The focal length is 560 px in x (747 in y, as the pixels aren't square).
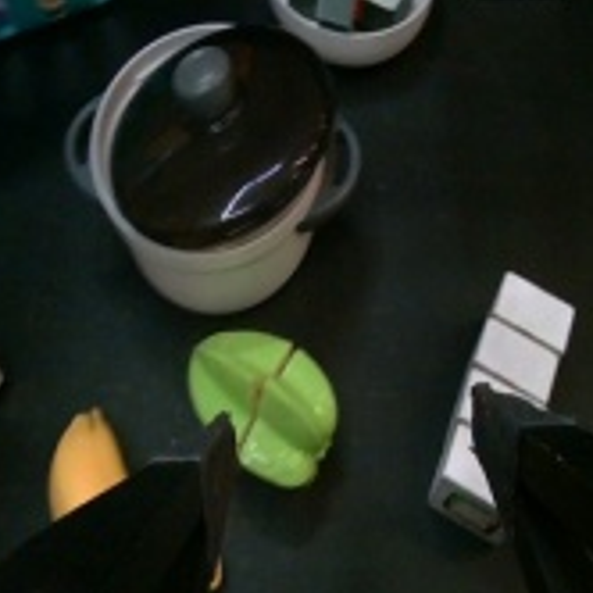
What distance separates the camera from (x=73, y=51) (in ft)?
1.385

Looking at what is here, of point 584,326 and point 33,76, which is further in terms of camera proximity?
point 33,76

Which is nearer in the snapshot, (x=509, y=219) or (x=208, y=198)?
(x=208, y=198)

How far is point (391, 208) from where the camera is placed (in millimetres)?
353

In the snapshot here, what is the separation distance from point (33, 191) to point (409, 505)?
0.903ft

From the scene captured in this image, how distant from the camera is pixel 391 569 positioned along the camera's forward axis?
271 mm

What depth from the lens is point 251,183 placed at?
0.273m

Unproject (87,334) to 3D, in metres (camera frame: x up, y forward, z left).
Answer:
(-0.017, 0.331, 0.119)

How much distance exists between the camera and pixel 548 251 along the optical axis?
336 mm

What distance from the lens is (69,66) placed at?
1.365ft

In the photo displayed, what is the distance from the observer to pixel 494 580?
0.266 metres

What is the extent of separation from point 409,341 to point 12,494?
0.220m

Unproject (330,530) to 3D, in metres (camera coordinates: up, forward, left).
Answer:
(-0.089, 0.280, -0.017)

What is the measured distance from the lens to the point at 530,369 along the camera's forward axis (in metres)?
0.257

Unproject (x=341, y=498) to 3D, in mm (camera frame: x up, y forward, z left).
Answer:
(-79, 286, -23)

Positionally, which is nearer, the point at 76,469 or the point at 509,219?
the point at 76,469

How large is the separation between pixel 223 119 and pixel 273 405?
0.358 feet

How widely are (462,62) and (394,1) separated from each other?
0.059 meters

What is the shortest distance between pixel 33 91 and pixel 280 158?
0.739 feet

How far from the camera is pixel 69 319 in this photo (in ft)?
1.099

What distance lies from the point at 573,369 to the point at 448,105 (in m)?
0.161
